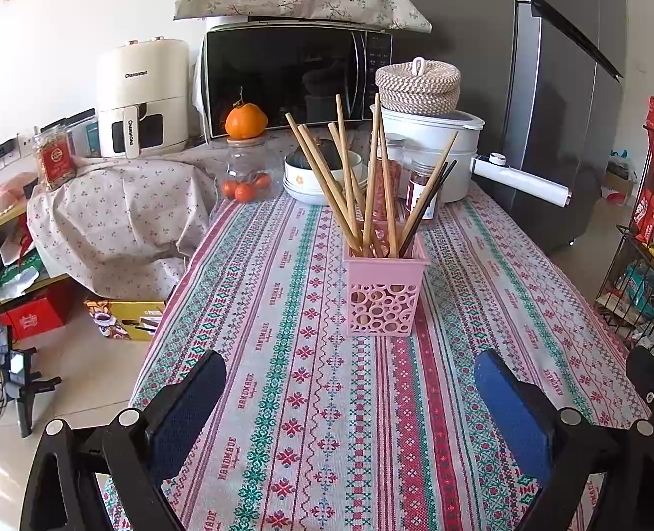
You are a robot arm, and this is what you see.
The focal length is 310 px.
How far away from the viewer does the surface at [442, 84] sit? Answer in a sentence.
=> The surface at [442, 84] sits 43.7 centimeters from the camera.
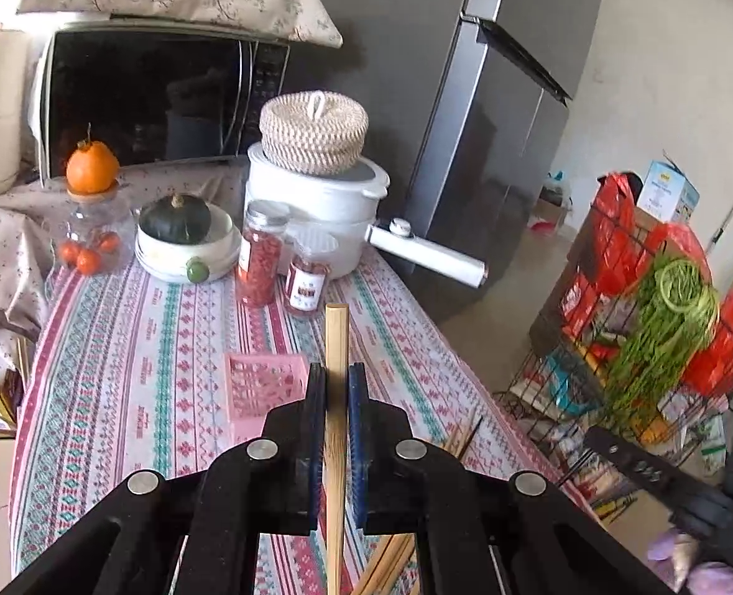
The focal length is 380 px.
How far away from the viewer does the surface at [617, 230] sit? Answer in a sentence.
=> The surface at [617, 230] sits 43.3 centimeters from the camera.
